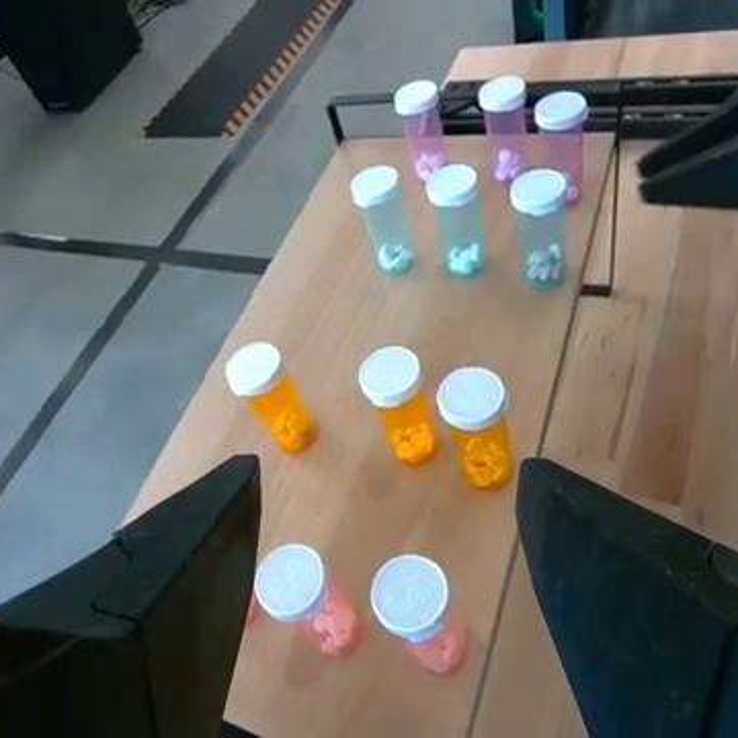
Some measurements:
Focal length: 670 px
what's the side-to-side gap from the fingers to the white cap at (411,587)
1.3 cm right
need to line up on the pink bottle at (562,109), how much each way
10.9 cm right / 6.8 cm up
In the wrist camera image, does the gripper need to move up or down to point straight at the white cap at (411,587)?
down
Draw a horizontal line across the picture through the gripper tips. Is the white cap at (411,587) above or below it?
below
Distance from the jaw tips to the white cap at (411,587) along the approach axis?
about 8.9 cm
